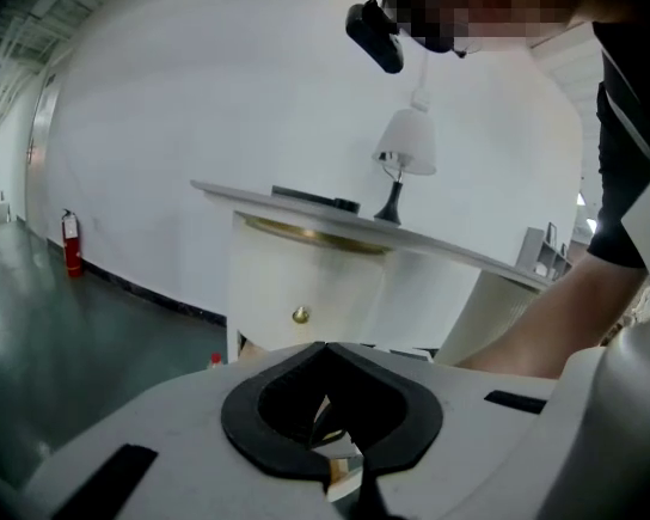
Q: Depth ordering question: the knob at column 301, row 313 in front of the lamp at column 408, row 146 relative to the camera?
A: yep
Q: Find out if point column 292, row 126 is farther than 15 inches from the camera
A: yep
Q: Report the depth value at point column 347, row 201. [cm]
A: It's roughly 28.4 centimeters from the lens.
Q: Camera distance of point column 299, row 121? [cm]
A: Its depth is about 61.2 centimeters.
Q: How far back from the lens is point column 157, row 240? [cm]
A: 72.5 centimeters.
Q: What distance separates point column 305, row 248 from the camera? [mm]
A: Around 239 millimeters.
